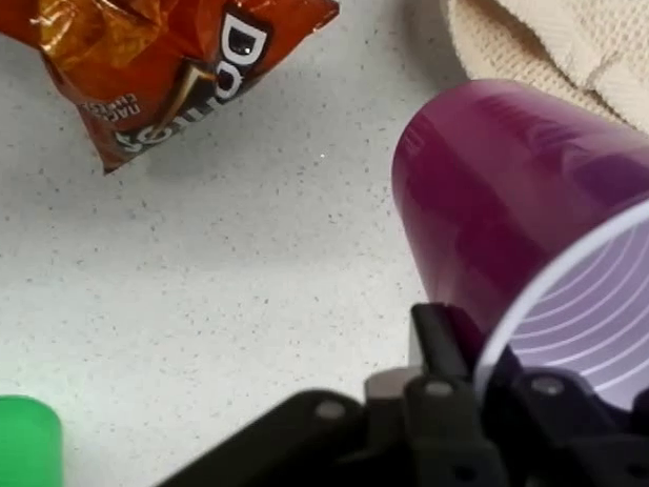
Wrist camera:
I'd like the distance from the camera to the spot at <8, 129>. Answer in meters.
0.370 m.
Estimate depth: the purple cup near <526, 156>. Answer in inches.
6.6 in.
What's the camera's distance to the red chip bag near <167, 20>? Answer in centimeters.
28.4 cm.
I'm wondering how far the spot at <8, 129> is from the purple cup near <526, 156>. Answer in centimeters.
28.4 cm.
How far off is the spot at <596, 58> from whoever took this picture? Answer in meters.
0.363 m.
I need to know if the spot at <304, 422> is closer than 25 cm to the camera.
Yes.
